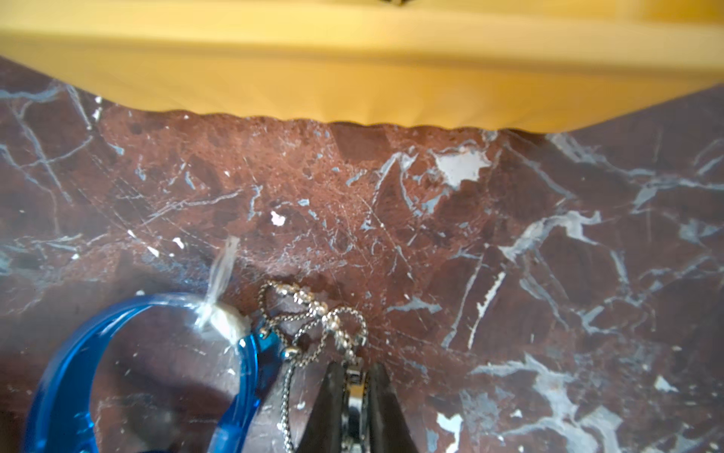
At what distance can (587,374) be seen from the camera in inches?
4.16

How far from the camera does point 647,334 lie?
0.345ft

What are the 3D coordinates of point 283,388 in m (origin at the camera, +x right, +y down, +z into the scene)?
(-0.029, 0.062, 0.106)

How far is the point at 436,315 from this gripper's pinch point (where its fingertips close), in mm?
39

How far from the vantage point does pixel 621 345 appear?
10.5 centimetres

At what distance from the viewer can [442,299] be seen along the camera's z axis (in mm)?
106

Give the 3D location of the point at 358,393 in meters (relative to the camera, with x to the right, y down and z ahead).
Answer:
(0.001, 0.050, 0.082)

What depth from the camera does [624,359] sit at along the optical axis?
105 mm

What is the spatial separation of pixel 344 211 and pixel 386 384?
0.060 metres

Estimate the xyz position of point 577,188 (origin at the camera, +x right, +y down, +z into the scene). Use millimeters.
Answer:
(92, -15, 105)

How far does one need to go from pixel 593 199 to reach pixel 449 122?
0.070 meters

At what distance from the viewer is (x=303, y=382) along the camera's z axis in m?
0.106

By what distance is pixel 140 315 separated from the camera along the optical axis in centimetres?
10.7

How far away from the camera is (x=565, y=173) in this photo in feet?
0.344

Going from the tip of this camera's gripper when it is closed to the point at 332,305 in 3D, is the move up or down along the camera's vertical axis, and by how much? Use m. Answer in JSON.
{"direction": "up", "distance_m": 0.021}

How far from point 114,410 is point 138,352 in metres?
0.026

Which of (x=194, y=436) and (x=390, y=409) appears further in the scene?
(x=194, y=436)

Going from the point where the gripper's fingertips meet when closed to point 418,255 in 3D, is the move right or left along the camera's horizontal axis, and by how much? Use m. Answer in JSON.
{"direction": "right", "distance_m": 0.026}

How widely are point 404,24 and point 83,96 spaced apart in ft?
0.457

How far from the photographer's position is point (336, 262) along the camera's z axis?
0.106 meters

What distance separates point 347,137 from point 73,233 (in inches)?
4.75

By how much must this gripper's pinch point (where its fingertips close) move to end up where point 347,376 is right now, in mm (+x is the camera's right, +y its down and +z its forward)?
(-3, -2, -6)

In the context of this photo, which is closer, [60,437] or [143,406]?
[60,437]

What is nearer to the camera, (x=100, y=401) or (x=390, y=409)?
(x=390, y=409)
